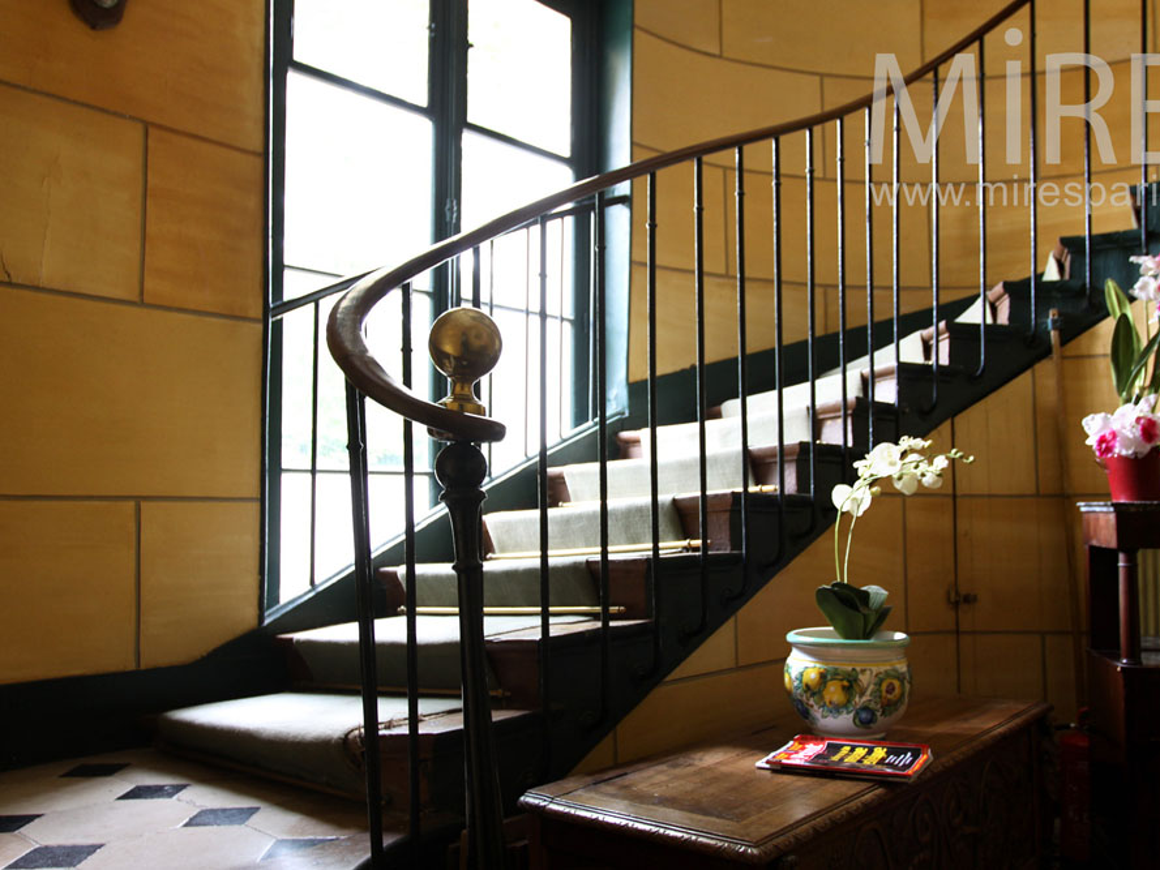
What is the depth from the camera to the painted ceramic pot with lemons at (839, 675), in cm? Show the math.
Edges: (783, 681), (911, 681)
Real size parallel to the image plane ≈ 26.0 cm
Size in pixels = 911 - 783 = 128 px
Focal length ≈ 910 px
Distance from the camera = focal length * real size / size in pixels = 910 * 26.0 / 128 = 184.8 cm
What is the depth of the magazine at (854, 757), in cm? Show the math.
Edges: (770, 752), (927, 765)
Real size parallel to the image plane ≈ 29.6 cm
Size in pixels = sqrt((927 - 770)^2 + (765 - 752)^2) = 158 px
Distance from the camera = focal length * real size / size in pixels = 910 * 29.6 / 158 = 170.5 cm
